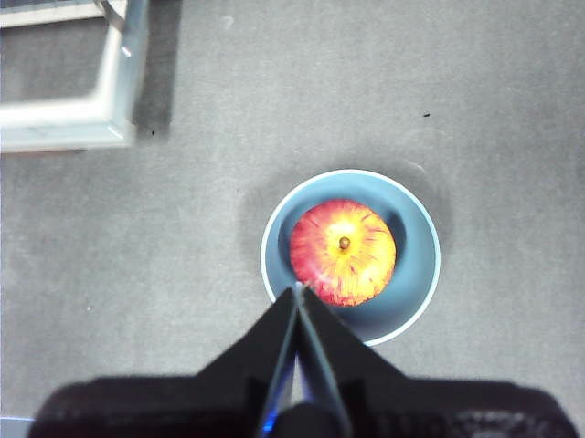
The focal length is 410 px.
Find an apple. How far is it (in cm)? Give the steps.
Pixel: (342, 244)
Edge pixels: (302, 217), (384, 286)
Size in pixels = sqrt((384 - 302)^2 + (286 - 217)^2) = 107 px
True size ≈ 7.2 cm
Distance = focal length * true size / size in pixels = 410 * 7.2 / 107 = 27.6 cm
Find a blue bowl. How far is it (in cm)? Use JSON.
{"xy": [378, 319], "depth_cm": 28.6}
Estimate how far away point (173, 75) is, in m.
0.402
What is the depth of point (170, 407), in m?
0.053
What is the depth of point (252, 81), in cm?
38.5
